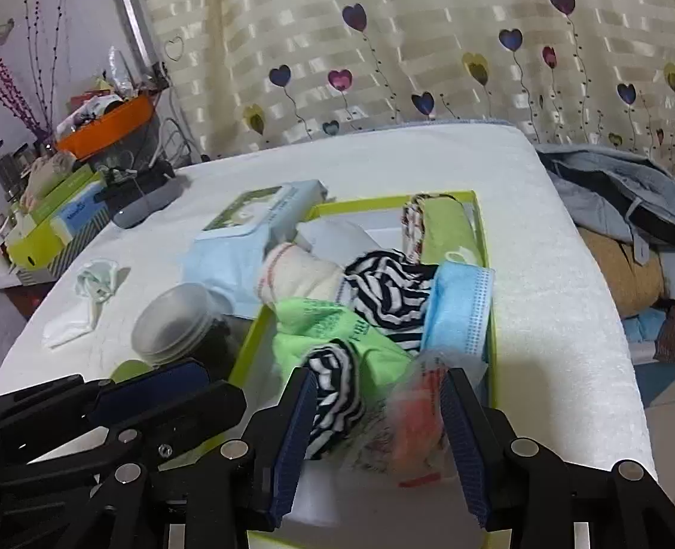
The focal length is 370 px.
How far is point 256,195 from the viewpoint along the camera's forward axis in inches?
13.33

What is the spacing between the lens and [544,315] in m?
0.223

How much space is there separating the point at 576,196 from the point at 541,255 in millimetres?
383

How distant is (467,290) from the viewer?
189 millimetres

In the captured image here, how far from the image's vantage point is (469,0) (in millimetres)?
518

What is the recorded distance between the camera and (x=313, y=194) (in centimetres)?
35.1

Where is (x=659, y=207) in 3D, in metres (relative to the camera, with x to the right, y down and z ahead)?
(0.499, -0.112, 0.406)

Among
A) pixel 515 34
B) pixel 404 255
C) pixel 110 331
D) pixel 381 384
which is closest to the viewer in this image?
pixel 381 384

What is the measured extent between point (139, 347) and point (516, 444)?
0.237 m

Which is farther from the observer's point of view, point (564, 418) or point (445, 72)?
point (445, 72)

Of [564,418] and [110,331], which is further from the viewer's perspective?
[110,331]

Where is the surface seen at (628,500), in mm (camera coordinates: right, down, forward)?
(58, 47, 46)

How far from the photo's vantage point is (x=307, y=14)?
2.006ft

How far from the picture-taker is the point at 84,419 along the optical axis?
12.0cm

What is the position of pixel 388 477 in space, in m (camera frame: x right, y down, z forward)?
(0.022, 0.095, 0.153)

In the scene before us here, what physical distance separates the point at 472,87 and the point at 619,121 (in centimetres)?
34.7

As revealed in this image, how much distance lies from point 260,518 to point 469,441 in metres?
0.053

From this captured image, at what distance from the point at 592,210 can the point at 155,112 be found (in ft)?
3.545

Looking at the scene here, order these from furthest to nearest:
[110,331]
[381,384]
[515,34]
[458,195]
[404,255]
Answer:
[515,34], [110,331], [458,195], [404,255], [381,384]

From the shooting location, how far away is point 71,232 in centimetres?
60.6

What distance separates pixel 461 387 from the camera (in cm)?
10.2

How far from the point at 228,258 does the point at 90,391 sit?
0.165 meters

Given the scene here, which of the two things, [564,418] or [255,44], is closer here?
[564,418]
